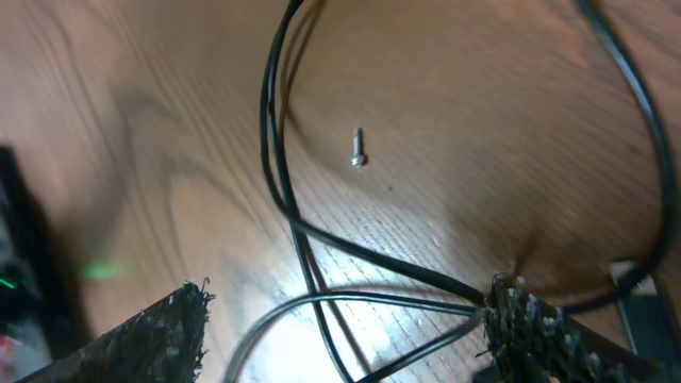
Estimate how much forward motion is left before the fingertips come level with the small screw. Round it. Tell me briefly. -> 12 centimeters from the fingertips.
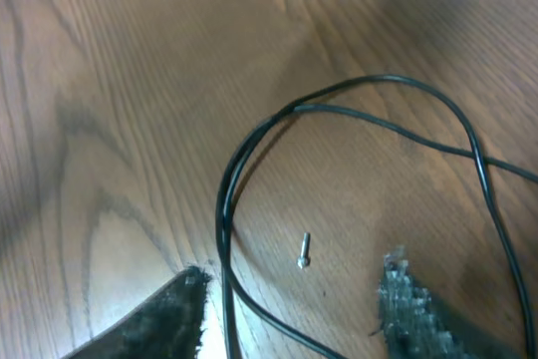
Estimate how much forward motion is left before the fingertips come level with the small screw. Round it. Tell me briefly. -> 10 centimeters from the fingertips.
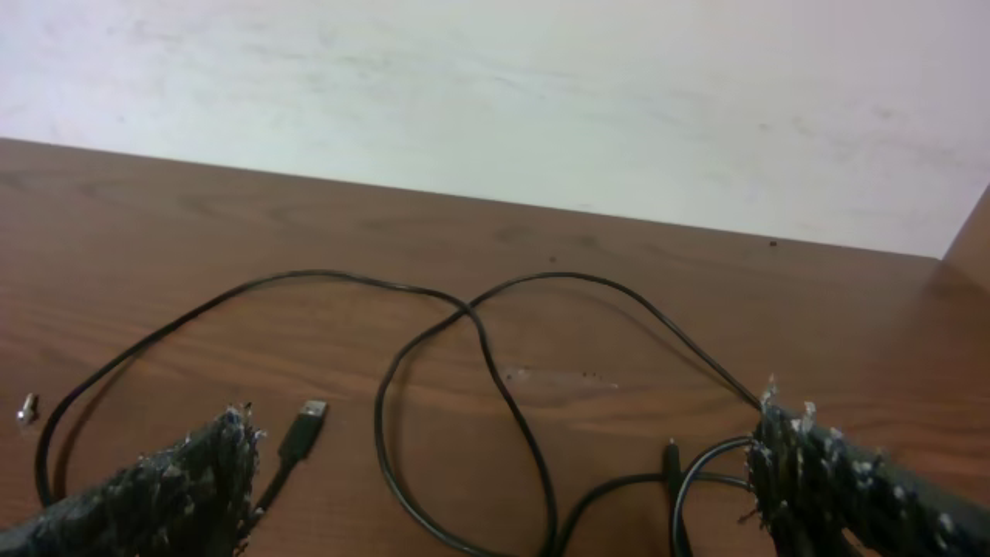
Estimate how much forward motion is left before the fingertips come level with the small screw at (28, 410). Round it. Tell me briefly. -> 15 centimeters from the fingertips.
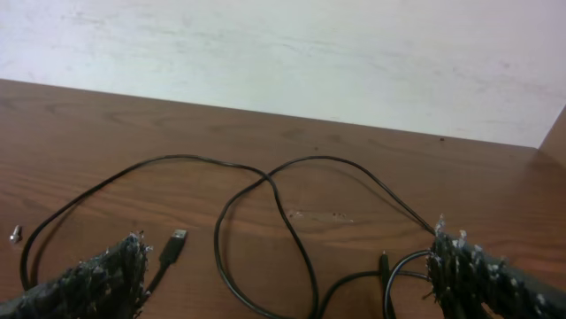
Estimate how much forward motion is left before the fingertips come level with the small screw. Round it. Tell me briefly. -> 15 centimeters from the fingertips.
